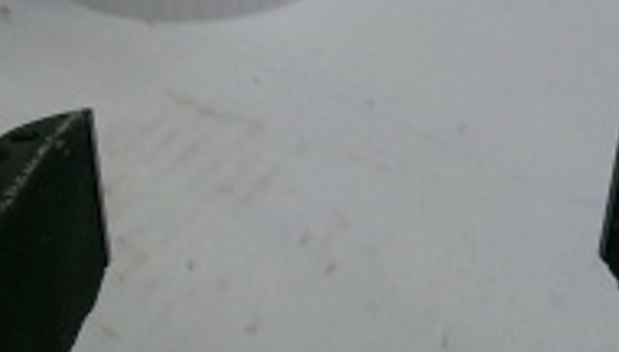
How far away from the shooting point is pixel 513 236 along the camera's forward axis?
23.7 cm

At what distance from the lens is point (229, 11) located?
0.336 m

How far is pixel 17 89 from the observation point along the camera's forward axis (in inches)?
11.61

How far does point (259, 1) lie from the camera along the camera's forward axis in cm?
33.9

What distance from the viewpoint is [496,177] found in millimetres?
258

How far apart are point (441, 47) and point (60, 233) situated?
25.5cm

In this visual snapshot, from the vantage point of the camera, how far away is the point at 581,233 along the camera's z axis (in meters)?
0.239

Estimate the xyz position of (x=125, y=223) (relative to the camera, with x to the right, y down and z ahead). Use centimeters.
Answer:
(-6.2, 1.6, 23.9)

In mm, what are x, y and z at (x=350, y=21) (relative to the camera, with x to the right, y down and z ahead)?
(19, -73, 337)

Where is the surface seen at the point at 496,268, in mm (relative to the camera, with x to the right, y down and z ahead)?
(60, 30, 227)

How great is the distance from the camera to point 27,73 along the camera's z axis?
0.993 ft

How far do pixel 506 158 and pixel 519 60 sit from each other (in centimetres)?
6.7

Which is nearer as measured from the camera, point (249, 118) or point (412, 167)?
point (412, 167)

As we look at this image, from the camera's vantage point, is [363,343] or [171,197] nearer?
[363,343]

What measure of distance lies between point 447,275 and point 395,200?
1.42 inches

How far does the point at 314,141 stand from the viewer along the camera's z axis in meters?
0.271

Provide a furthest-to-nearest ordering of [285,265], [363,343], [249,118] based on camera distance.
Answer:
[249,118]
[285,265]
[363,343]

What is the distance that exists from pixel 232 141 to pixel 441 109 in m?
0.085

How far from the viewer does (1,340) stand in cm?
7.7

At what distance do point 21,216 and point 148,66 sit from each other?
0.767 ft

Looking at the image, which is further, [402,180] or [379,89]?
[379,89]

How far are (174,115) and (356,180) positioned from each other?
0.080 metres

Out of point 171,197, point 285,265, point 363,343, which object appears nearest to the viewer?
point 363,343
